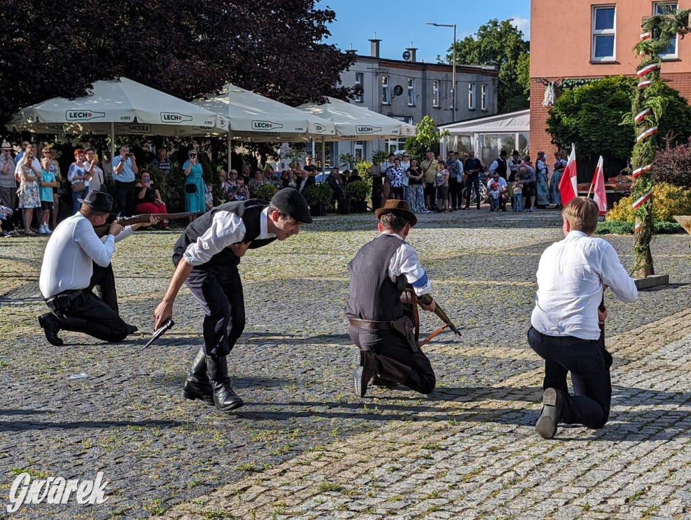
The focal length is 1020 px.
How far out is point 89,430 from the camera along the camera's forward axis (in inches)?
246

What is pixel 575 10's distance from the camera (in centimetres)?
3731

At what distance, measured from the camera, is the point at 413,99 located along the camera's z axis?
74062 millimetres

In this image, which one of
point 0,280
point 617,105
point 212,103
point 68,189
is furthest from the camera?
point 617,105

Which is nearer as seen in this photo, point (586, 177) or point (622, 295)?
point (622, 295)

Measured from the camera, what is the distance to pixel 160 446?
19.4 ft

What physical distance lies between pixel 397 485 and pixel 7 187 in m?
16.9

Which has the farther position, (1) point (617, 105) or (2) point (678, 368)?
(1) point (617, 105)

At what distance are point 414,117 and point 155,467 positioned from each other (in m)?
70.0

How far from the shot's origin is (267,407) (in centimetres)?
689

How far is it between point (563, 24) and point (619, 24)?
203cm

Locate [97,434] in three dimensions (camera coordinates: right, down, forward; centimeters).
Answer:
(-149, 105, 614)

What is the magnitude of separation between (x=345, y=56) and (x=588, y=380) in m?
28.5

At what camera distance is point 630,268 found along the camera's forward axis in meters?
14.4

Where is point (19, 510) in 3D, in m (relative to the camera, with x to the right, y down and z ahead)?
(-1.54, 1.18, 4.82)

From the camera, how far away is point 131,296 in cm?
1234

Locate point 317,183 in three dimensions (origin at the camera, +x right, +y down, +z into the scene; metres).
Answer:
(-0.80, -2.20, 29.23)

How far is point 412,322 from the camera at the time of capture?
729 centimetres

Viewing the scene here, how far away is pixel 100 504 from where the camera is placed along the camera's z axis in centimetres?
491

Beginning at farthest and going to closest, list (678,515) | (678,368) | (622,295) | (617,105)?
(617,105) > (678,368) > (622,295) > (678,515)

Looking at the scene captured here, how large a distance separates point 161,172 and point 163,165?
23.0 inches

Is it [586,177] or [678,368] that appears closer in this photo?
[678,368]

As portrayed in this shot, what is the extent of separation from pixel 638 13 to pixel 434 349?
30.7 meters
